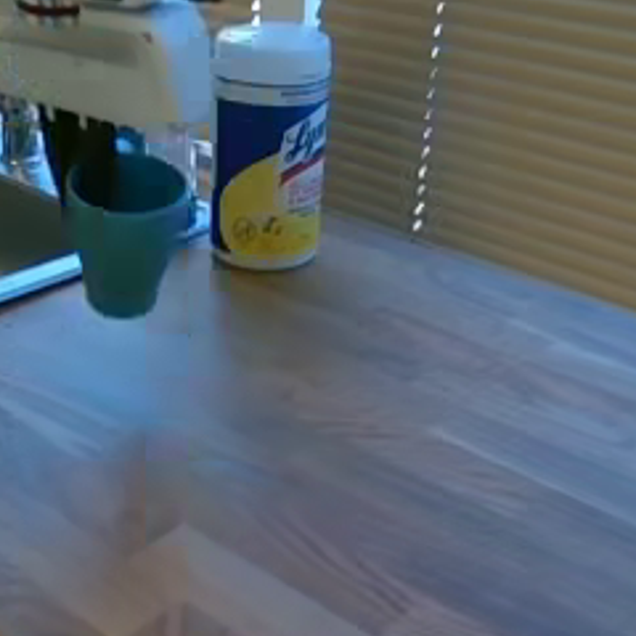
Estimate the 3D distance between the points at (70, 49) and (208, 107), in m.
0.098
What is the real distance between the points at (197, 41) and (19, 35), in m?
0.134
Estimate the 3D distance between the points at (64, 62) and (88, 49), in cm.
2.2
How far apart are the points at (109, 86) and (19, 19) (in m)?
0.081
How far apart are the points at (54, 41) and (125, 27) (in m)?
0.075
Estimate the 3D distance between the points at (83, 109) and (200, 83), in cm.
8.9
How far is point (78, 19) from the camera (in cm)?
62.6
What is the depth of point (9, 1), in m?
0.658
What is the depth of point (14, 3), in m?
0.657
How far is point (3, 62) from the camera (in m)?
0.689
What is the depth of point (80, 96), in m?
0.661
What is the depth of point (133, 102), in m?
0.636
